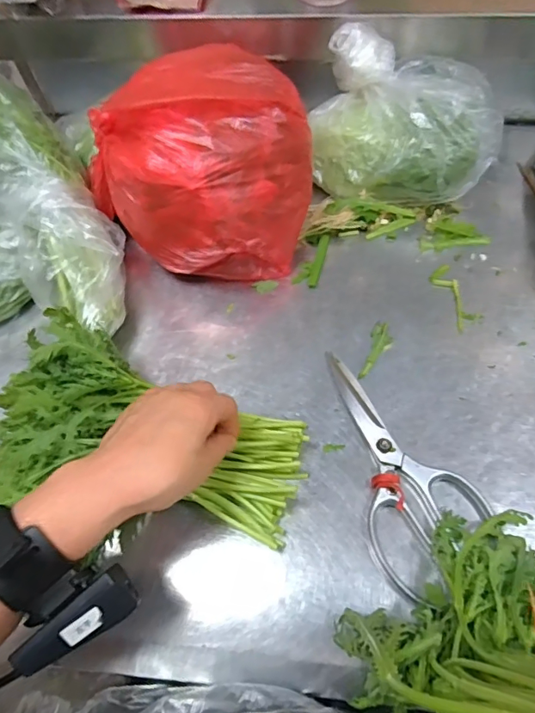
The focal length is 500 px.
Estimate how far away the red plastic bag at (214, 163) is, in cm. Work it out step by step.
Edges: (212, 43), (212, 278)
Physical size ≈ 22.5 cm
Size in pixels = 278 - 43 = 235 px
Depth = focal length · physical size / size in pixels = 500 · 22.5 / 235 = 47.9 cm
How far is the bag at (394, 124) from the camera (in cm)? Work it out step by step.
Edges: (308, 117), (503, 117)
Physical size ≈ 19.9 cm
Size in pixels = 503 - 308 = 195 px
Depth = focal length · physical size / size in pixels = 500 · 19.9 / 195 = 51.0 cm
